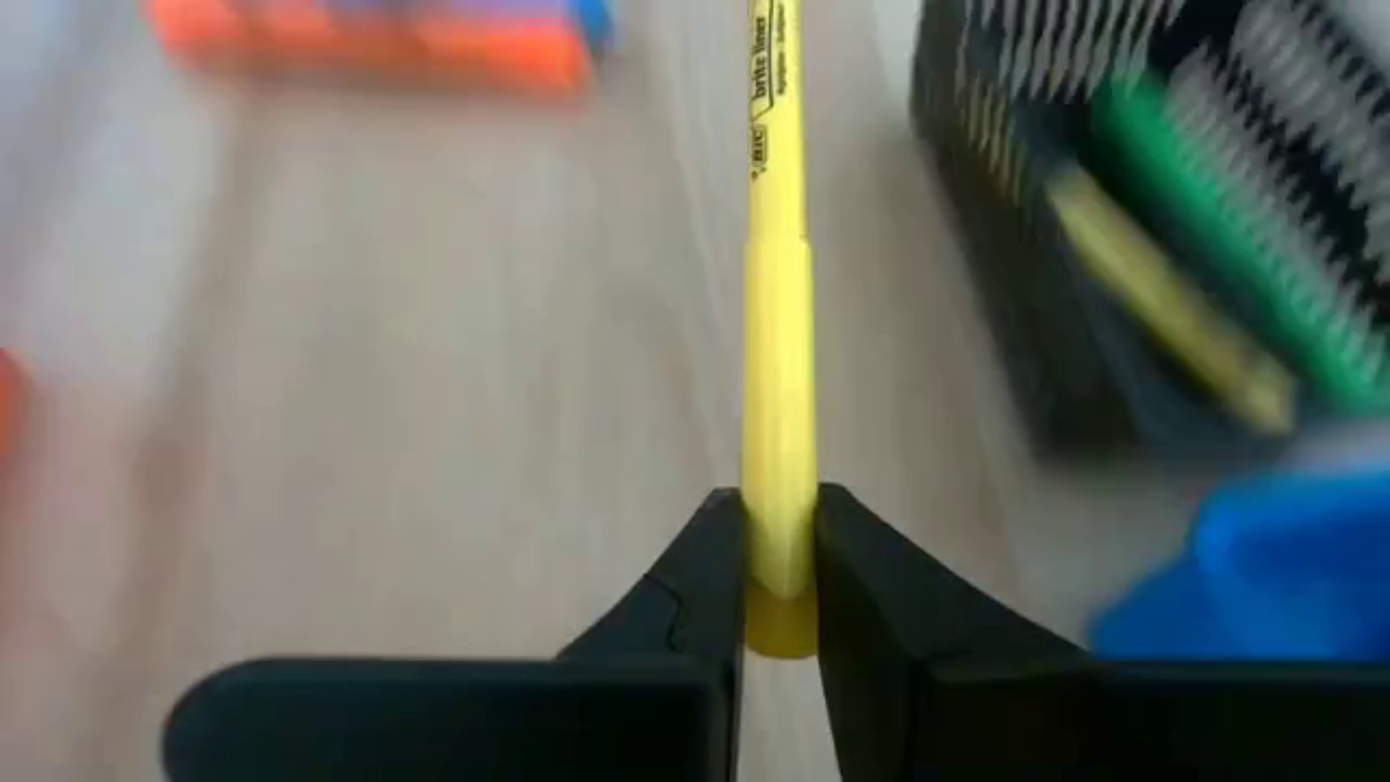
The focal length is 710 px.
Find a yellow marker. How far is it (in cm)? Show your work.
Pixel: (778, 337)
Edge pixels: (746, 328), (811, 328)
Span in the image = 811 - 746 = 65 px
True span: about 1.0 cm
Depth = focal length * true span / span in the image = 710 * 1.0 / 65 = 10.9 cm
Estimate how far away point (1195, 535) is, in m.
0.118
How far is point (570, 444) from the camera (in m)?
0.161
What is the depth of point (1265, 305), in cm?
19.0
